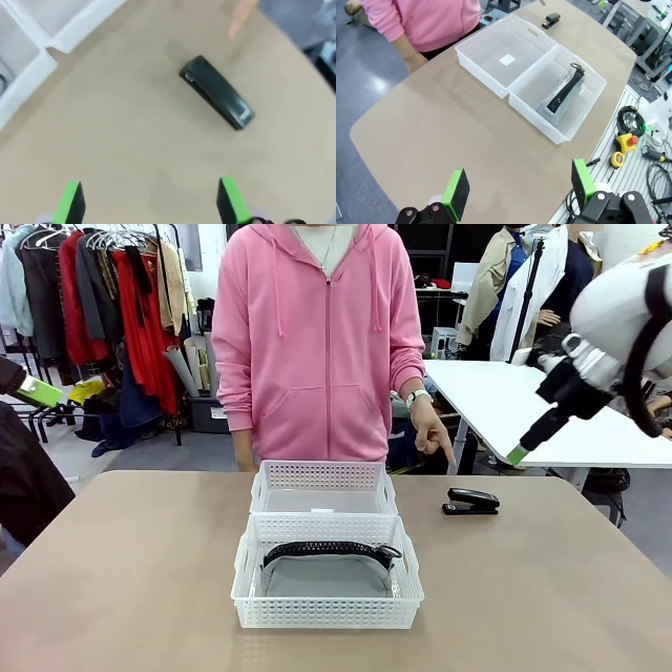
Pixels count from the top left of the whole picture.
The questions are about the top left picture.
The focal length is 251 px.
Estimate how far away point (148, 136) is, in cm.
35.8
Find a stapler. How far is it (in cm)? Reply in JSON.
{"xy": [216, 92], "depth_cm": 30.9}
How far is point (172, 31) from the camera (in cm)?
36.8
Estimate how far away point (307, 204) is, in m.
0.329
